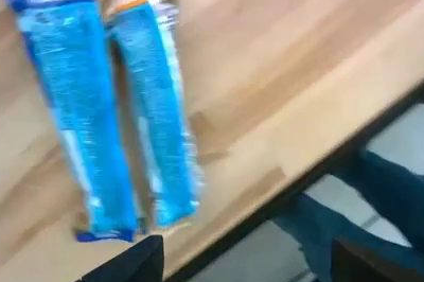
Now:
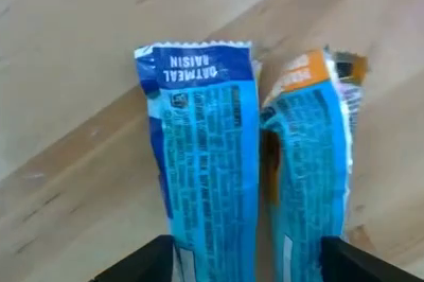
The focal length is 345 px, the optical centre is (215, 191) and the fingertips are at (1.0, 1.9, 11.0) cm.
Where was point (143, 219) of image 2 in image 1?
[31, 112]
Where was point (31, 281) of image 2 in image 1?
out of view
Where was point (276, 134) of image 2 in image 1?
[116, 41]
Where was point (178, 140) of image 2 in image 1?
[47, 47]
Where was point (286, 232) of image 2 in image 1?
[138, 112]
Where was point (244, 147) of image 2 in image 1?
[94, 51]
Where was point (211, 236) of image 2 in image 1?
[83, 117]
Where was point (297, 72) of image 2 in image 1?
out of view
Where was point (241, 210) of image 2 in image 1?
[102, 96]
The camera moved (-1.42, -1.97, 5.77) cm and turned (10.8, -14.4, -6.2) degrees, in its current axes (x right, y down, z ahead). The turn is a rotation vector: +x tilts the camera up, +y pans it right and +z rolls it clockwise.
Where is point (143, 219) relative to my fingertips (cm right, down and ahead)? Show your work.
In image 1: (31, 112)
Lens distortion: small
Corrected for the turn = (31, 112) rotated by (-10.8, 14.4, 6.2) degrees = (139, 170)
Parallax in y = 170 - 219 = -49 px
Pixels from centre = 170 - 191 = -21 px
Depth = (focal length × move down - pixels from centre × move ahead) / parallax = (345 × (-1.97) - (-21) × 5.77) / (-49) = (-679.65 - (-121.17)) / (-49) = -558.48 / (-49) = 11.4 cm
Right of the camera = (x - centre x) × depth / focal length = (143 - 215) × 11.4 / 345 = -2.4 cm
Down from the camera = (y - centre y) × depth / focal length = (219 - 191) × 11.4 / 345 = 0.9 cm
Offset = (right, down, depth) - fingertips = (-2.4, 0.9, 11.4) - (1.0, 1.9, 11.0) = (-3.4, -1.0, 0.4) cm
Between the fingers? maybe
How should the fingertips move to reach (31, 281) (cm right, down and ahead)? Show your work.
In image 1: out of view, so can't triangulate
Depth by eye ≈ 12.4 cm
Right of the camera = (x - centre x) × depth / focal length = (31 - 215) × 12.4 / 345 = -6.6 cm
Down from the camera = (y - centre y) × depth / focal length = (281 - 191) × 12.4 / 345 = 3.2 cm
Offset = (right, down, depth) - fingertips = (-6.6, 3.2, 12.4) - (1.0, 1.9, 11.0) = (-7.6, 1.3, 1.4) cm
Between the fingers? no
